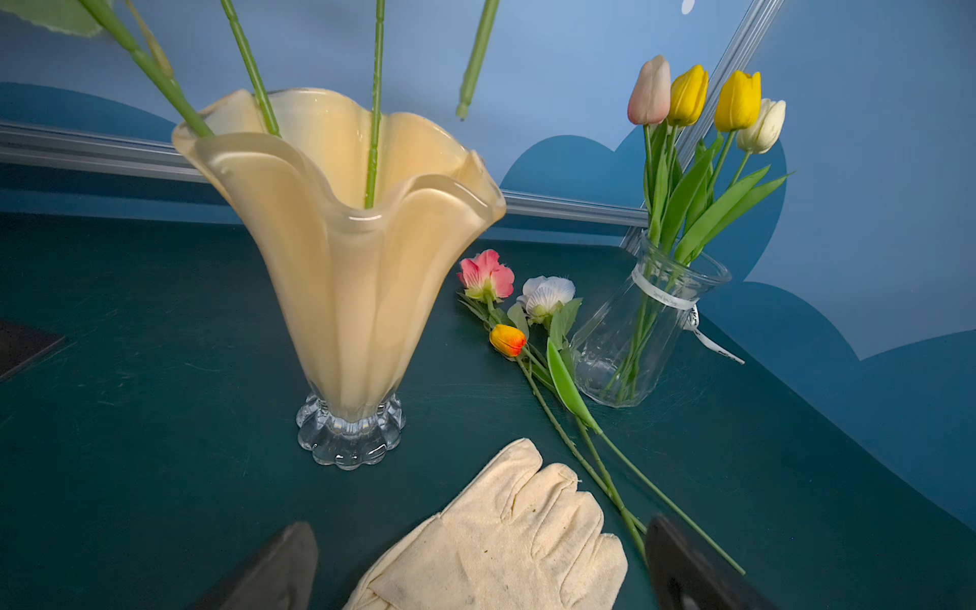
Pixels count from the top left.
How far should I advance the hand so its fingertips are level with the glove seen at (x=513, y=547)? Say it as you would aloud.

ten centimetres

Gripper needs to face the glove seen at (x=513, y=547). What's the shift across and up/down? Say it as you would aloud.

two centimetres to the right; seventeen centimetres down

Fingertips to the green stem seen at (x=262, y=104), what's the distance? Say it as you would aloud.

twenty centimetres

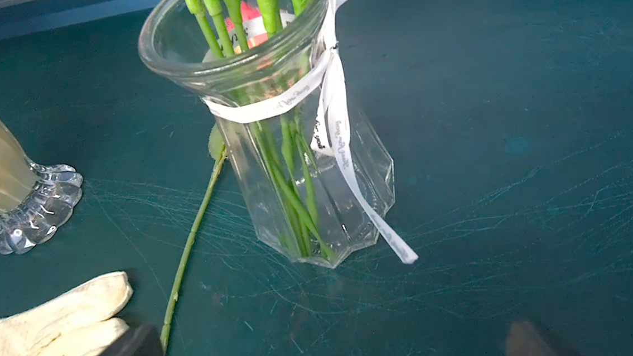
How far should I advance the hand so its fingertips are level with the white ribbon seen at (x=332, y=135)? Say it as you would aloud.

twelve centimetres

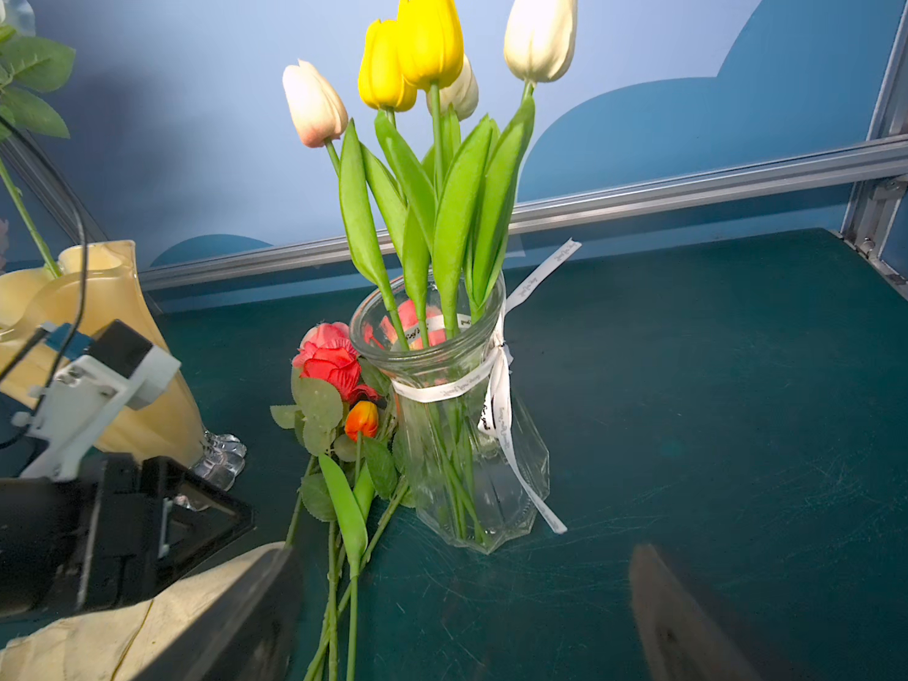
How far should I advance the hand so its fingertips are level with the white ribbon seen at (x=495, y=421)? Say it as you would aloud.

fourteen centimetres

